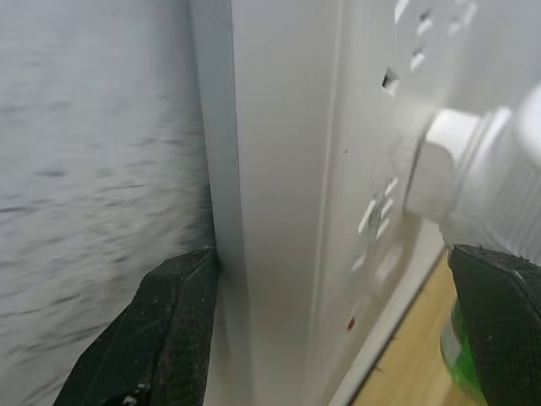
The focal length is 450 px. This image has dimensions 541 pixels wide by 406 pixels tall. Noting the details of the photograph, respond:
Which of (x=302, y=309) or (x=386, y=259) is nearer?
(x=302, y=309)

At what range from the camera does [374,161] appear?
0.318 feet

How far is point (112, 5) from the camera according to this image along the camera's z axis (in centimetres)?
6.8

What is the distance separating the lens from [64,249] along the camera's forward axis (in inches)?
2.97

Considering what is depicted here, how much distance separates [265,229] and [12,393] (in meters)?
0.051

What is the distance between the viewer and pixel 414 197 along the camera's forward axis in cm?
12.1

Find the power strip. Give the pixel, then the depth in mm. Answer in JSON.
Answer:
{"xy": [311, 181], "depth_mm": 76}

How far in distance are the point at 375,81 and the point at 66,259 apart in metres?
0.060

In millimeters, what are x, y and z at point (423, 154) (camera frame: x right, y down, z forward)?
(40, -13, 117)

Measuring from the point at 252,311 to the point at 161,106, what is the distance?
4.8 centimetres

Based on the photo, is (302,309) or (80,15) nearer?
(80,15)

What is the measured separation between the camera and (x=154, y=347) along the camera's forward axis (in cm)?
6.3

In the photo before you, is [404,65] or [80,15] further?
[404,65]

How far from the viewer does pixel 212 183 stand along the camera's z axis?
0.305ft

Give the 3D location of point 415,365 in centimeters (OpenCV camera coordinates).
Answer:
(11.2, 12.6, 33.8)

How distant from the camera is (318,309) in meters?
0.095

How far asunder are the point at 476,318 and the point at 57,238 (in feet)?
0.244

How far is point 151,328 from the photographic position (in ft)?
0.215
